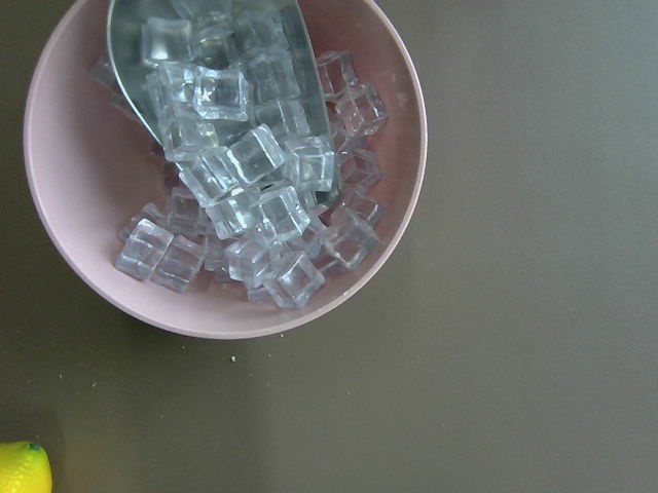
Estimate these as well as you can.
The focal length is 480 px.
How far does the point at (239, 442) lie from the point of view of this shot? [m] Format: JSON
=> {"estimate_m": 0.336}
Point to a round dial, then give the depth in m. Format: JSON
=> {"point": null, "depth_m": null}
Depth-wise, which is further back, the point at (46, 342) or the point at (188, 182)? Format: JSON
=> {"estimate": "point at (46, 342)"}
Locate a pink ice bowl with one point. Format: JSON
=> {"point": [220, 165]}
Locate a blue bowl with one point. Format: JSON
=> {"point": null}
